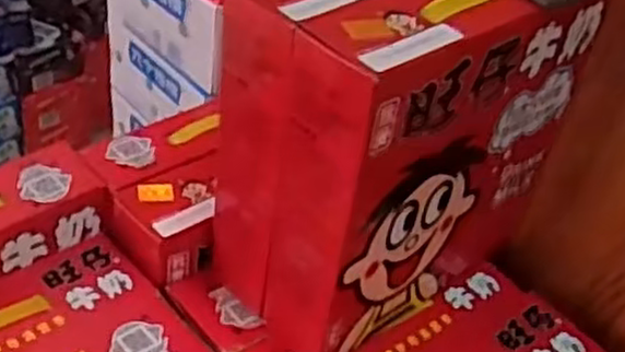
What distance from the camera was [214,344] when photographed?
0.659 m

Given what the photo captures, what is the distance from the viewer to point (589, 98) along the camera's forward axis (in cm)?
68.9

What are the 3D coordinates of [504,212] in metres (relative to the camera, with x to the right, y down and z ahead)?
(0.170, 0.034, 0.743)

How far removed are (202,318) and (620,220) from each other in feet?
1.184

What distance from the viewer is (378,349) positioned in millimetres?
676

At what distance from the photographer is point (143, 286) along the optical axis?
69.4 centimetres

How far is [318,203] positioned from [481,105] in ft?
0.437

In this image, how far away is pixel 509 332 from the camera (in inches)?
27.71

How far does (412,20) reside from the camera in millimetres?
538

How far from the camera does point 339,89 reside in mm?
508

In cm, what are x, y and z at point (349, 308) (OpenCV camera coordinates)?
(2.8, 10.2, 62.2)

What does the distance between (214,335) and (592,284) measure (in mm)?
343

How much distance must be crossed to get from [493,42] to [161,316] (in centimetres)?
33.9

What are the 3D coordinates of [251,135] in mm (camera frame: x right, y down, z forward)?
(-44, -29, 595)

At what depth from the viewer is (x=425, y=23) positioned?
0.539 m

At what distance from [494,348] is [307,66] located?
0.316 m

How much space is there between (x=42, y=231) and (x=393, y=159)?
0.324 meters

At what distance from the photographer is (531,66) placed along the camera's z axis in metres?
0.612
